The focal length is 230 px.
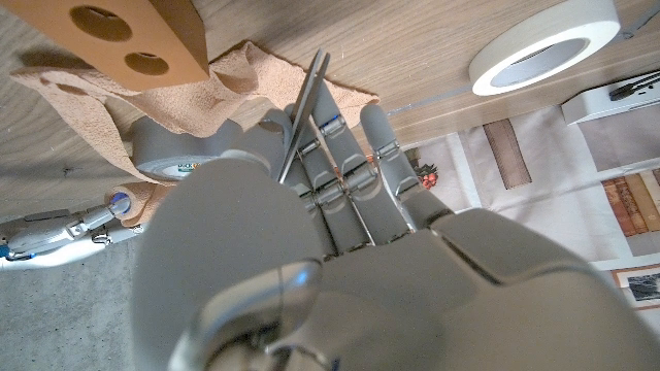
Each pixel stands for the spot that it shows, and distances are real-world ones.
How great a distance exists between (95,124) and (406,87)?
345 mm

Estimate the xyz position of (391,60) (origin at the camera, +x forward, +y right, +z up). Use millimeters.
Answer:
(237, 68, 124)

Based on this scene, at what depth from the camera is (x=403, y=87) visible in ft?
0.974

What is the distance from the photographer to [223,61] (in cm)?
18.7

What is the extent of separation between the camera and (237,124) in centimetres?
31.7

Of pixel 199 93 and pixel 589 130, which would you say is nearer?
pixel 199 93

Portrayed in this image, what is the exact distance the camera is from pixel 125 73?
135 mm

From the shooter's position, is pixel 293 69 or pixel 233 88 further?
pixel 293 69

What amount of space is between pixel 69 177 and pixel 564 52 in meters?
0.734

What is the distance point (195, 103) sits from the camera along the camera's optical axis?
21.3 centimetres

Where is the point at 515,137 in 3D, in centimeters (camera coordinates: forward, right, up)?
(51.7, 42.8, 11.0)

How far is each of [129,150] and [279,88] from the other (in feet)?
0.748

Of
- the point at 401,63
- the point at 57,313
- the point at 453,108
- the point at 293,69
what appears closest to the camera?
the point at 293,69

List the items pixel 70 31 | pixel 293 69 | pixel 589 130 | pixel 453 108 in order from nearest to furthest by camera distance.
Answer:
pixel 70 31
pixel 293 69
pixel 453 108
pixel 589 130

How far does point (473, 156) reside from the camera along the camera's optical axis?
1.801 ft

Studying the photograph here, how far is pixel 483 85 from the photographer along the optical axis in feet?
0.896

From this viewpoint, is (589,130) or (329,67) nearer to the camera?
(329,67)

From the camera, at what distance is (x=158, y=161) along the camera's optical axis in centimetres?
25.6

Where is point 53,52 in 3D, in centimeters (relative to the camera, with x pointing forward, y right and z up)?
(15.4, -18.2, 8.5)

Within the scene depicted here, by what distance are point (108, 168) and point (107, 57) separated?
0.375m

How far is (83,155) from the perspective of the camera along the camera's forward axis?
324 millimetres

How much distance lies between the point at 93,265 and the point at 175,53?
0.983 meters

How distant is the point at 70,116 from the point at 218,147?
0.125 m
